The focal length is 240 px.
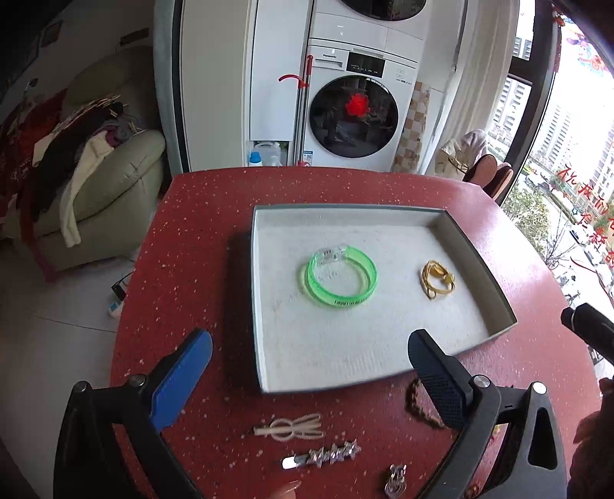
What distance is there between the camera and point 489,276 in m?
0.24

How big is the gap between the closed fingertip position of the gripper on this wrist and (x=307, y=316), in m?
0.09

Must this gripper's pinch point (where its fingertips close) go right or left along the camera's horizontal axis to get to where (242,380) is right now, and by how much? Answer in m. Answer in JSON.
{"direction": "left", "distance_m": 0.057}

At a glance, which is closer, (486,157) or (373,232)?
(373,232)

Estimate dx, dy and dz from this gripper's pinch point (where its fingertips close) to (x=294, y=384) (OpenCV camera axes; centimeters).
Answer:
(-1.2, 6.6, 4.8)

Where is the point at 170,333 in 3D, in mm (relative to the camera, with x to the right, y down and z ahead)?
(-135, 69, 195)

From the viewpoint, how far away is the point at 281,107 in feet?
3.40

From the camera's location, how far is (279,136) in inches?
46.07

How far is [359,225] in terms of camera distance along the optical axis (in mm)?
320

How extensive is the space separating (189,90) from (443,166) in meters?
1.19

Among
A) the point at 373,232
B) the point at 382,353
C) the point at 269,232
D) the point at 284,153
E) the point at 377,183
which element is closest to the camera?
the point at 382,353

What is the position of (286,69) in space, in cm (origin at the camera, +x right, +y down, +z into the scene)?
(-11.3, -94.4, 87.2)

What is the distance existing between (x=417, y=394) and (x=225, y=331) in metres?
0.19

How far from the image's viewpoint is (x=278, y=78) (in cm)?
90.7

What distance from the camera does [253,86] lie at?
0.93 meters

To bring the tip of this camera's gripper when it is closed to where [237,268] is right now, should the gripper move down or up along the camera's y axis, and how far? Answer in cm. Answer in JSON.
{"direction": "up", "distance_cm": 2.8}

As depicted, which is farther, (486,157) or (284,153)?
(284,153)

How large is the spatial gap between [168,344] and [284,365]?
114 millimetres

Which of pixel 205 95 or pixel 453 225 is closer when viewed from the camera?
pixel 453 225

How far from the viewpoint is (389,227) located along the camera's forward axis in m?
0.33

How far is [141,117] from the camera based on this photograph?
77.3 cm

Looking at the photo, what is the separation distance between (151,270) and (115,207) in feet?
2.16

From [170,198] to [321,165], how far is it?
1.10 metres

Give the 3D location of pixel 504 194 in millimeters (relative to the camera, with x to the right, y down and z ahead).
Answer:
(1047, -369, 915)

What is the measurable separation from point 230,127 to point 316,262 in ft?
2.79

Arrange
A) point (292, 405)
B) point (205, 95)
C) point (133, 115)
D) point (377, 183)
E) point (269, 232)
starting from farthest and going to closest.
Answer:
point (133, 115)
point (205, 95)
point (377, 183)
point (269, 232)
point (292, 405)

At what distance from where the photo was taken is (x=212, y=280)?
24.2 cm
